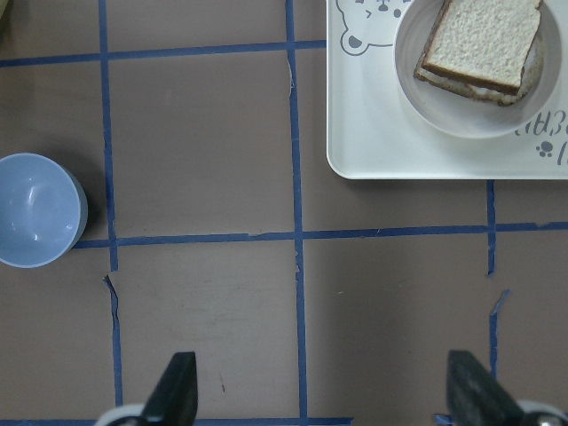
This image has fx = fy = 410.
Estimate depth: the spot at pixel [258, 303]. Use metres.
Approx. 0.525 metres.

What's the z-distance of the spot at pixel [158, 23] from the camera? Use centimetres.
Approx. 52.3 centimetres.

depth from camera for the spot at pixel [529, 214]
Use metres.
Approx. 0.505 metres.

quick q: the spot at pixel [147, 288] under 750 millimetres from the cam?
Yes.

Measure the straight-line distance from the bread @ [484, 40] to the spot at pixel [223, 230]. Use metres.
Approx. 0.381 metres.

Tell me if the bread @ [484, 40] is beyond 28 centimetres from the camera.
Yes.

